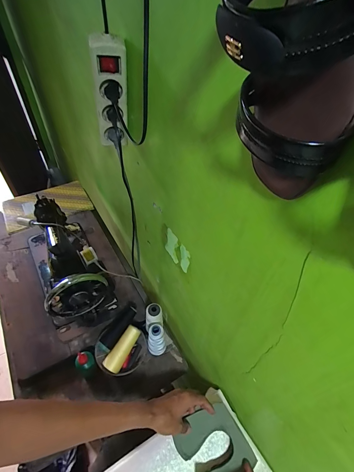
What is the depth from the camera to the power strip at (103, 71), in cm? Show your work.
Edge pixels: (100, 33), (112, 145)
Physical span parallel to the image plane ≈ 19.6 cm
Span in the image = sqrt((112 - 100)^2 + (145 - 33)^2) = 113 px
Focal length ≈ 260 px
Depth = focal length * physical span / span in the image = 260 * 19.6 / 113 = 45.1 cm
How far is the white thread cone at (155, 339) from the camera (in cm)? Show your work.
Edge pixels: (155, 323), (158, 356)
Physical span parallel to the image plane ≈ 8.3 cm
Span in the image = sqrt((158 - 155)^2 + (356 - 323)^2) = 33 px
Depth = focal length * physical span / span in the image = 260 * 8.3 / 33 = 65.4 cm
